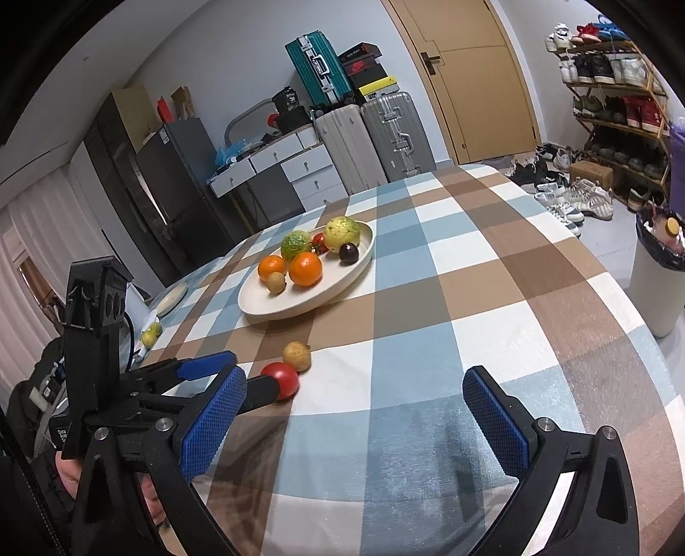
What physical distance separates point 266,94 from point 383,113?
112.9 cm

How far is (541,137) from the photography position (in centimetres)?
162.5

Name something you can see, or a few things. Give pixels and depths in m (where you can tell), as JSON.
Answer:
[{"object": "yellow fruit", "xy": [150, 335], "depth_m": 0.647}, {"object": "tomato", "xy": [280, 380]}, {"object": "white bin", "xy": [655, 278]}, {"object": "small dish", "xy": [171, 295], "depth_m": 0.914}]

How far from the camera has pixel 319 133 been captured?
5.044 ft

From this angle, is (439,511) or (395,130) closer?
(439,511)

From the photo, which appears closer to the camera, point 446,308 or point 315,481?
point 315,481

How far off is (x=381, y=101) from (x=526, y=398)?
70.12 inches

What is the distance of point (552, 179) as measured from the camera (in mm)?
1073

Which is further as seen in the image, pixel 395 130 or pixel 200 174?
pixel 200 174

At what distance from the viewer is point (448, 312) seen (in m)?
0.208

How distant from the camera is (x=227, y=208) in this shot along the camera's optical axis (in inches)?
79.91

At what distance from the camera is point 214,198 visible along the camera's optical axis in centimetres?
188.6

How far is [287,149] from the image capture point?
1.601 meters

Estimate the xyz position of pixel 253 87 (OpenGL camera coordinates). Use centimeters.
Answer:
(-88.0, 180.9, -160.8)

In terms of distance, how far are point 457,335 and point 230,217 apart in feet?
7.609

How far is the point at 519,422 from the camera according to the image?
6.5cm

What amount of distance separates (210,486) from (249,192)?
241.3cm

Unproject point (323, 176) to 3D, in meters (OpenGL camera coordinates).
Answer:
(-0.223, 0.847, -1.719)
